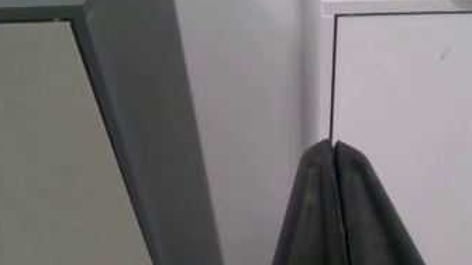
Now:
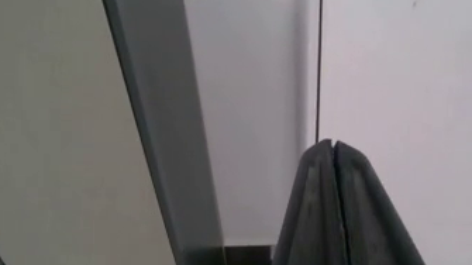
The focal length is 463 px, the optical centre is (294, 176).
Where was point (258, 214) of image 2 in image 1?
[263, 245]
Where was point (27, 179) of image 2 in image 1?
[6, 240]
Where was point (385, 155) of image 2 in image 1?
[404, 213]
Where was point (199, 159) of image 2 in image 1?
[198, 198]
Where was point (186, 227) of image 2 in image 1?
out of view
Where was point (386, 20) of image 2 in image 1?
[410, 73]
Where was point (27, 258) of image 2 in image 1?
out of view
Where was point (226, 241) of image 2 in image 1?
out of view
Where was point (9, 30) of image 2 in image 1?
out of view
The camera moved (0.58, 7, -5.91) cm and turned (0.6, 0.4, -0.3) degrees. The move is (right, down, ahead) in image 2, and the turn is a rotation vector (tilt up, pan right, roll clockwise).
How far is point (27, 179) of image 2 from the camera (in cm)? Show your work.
Same point in image 1: (6, 240)
Lens distortion: small
Without the rotation = (6, 240) rotated by (-0.6, -0.4, 0.3) degrees = (1, 244)
Parallax in y = 244 - 179 = 65 px
Pixels from centre = 244 - 176 = 68 px
Depth = (focal length × move down - pixels from centre × move ahead) / parallax = (463 × 7 - 68 × (-5.91)) / 65 = (3241 - (-401.88)) / 65 = 3642.88 / 65 = 56.0 cm
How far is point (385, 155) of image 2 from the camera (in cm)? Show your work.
Same point in image 1: (404, 213)
Lens distortion: small
Without the rotation = (404, 213) rotated by (-0.6, -0.4, 0.3) degrees = (400, 218)
Parallax in y = 218 - 155 = 63 px
Pixels from centre = 218 - 176 = 42 px
Depth = (focal length × move down - pixels from centre × move ahead) / parallax = (463 × 7 - 42 × (-5.91)) / 63 = (3241 - (-248.22)) / 63 = 3489.22 / 63 = 55.4 cm
